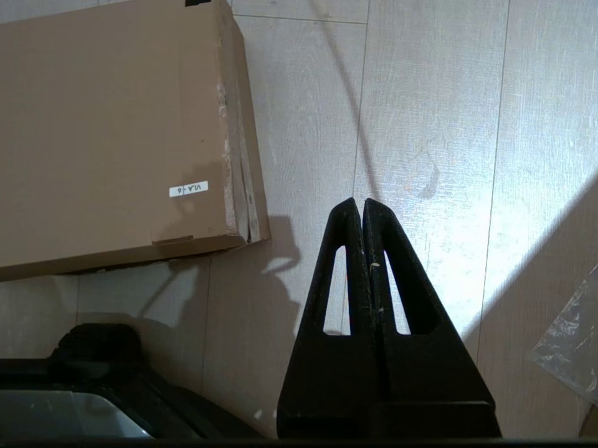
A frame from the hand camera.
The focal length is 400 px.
Can you estimate how far point [413, 210] is from point [593, 124] (mm)?
Answer: 302 mm
does point [593, 124] sit closer to the lens than point [70, 294] does
Answer: Yes
How far back from the lens is point [413, 210] (mm)?
Answer: 619 mm
How far away does point [493, 302] sit from the point where this was shot (mm)?
Answer: 618 mm
